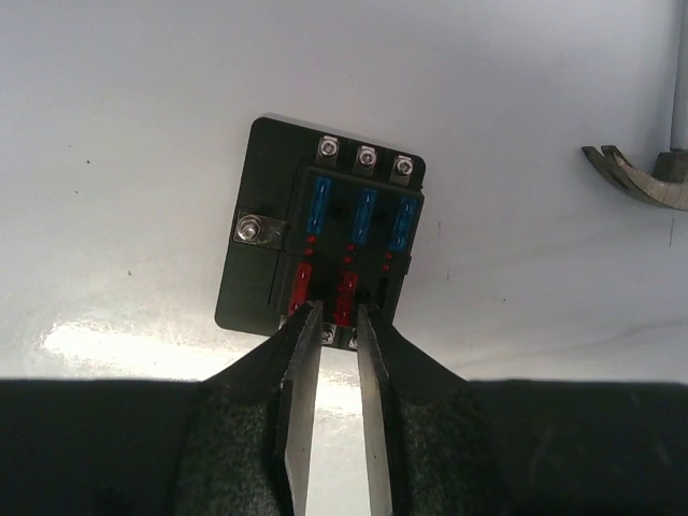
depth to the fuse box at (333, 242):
0.153 meters
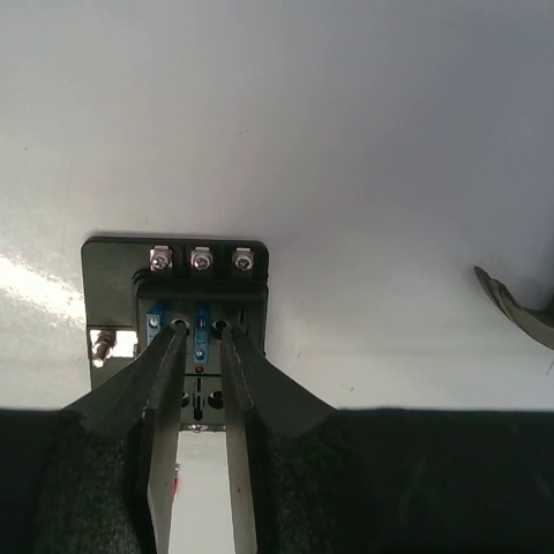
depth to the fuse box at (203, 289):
0.161 meters
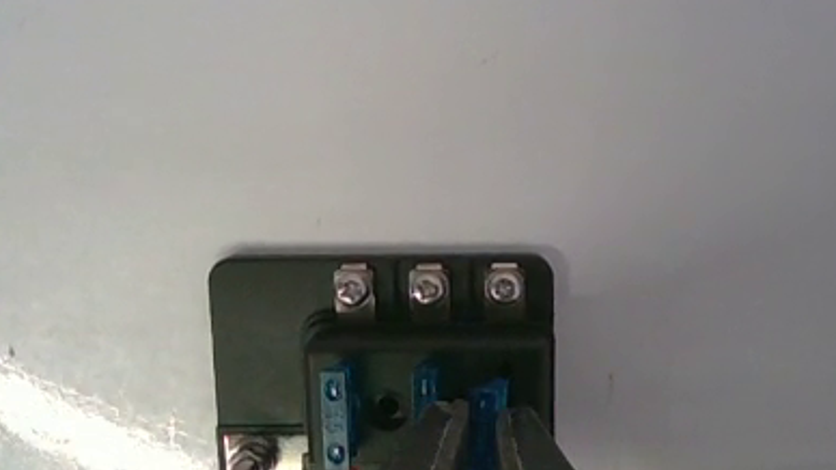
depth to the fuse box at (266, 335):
0.170 meters
